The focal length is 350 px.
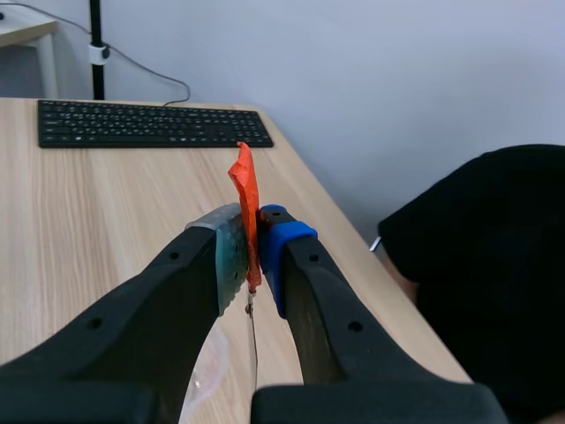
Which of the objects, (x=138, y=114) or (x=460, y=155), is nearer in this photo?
(x=138, y=114)

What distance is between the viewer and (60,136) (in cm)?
55.1

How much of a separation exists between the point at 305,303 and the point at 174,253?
3.6cm

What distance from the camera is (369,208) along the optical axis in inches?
37.56

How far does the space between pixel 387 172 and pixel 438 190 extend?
1.068 ft

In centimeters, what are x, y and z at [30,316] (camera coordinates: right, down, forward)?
(-27.5, 11.4, 36.4)

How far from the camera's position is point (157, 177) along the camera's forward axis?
0.573 meters

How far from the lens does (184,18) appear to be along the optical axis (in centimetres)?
75.7

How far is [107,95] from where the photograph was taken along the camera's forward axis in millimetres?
916

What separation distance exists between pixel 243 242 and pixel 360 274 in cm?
47.0

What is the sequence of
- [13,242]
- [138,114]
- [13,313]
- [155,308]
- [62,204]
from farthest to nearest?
[138,114] → [62,204] → [13,242] → [13,313] → [155,308]

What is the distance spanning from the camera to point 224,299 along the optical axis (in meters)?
0.112

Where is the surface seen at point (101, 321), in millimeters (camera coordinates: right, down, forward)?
(-35, 21, 65)

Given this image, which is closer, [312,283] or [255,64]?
[312,283]

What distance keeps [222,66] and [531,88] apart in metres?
0.658

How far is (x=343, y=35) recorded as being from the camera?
0.708m

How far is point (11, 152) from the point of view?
0.511 metres

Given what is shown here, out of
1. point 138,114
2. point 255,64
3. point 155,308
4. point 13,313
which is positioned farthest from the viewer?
point 255,64

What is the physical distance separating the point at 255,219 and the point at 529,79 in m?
0.775

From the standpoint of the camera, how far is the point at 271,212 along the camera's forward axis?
11.9 cm

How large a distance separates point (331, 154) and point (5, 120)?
65.6cm

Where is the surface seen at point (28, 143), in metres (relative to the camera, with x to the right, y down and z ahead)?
(-0.406, -0.104, 0.534)

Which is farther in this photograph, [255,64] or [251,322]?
[255,64]
